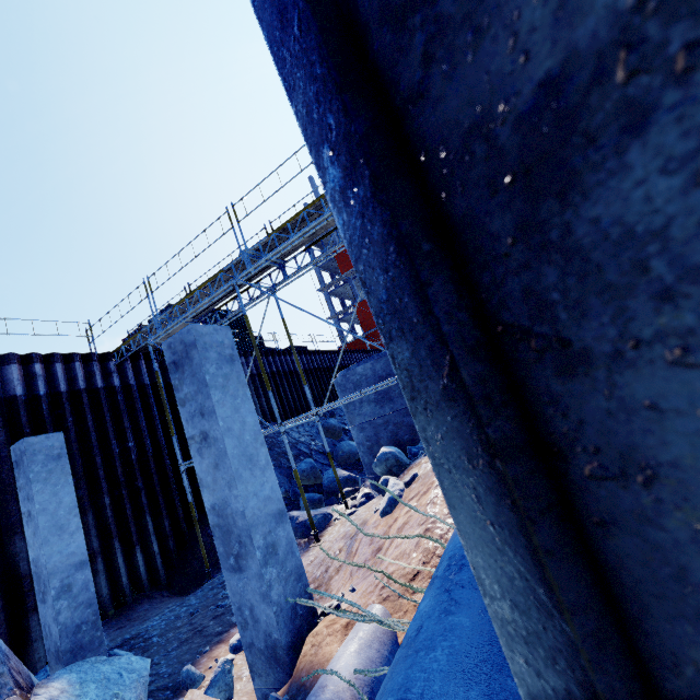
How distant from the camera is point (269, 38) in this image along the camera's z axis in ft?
2.32

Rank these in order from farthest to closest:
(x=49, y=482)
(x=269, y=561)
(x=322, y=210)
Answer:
(x=322, y=210) > (x=49, y=482) > (x=269, y=561)

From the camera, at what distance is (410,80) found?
352 mm

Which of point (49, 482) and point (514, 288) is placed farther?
point (49, 482)

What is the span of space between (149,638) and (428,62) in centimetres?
1000

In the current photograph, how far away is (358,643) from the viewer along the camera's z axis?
290 cm

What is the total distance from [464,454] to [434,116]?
0.39 meters

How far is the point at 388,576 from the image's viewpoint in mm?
2754

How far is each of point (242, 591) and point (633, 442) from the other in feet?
15.1

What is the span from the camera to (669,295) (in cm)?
21

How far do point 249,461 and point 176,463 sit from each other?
10.0 metres

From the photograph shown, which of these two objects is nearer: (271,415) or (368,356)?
(271,415)

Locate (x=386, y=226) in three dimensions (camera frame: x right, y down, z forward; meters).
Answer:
(0.05, -0.17, 0.48)

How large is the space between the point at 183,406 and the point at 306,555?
5.23 metres

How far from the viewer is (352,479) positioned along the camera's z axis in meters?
11.4

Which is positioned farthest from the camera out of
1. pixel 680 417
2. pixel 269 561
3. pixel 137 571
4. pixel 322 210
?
pixel 137 571

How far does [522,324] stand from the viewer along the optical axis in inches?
12.1

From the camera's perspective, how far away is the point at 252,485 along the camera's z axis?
4.02 m

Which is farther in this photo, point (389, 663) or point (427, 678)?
point (389, 663)

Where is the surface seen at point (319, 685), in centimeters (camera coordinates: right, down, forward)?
(-22, 249, 260)

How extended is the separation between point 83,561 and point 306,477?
7.27 meters

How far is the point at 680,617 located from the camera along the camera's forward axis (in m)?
0.25

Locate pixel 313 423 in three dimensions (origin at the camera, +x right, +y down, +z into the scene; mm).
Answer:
(-1929, 3886, 18422)
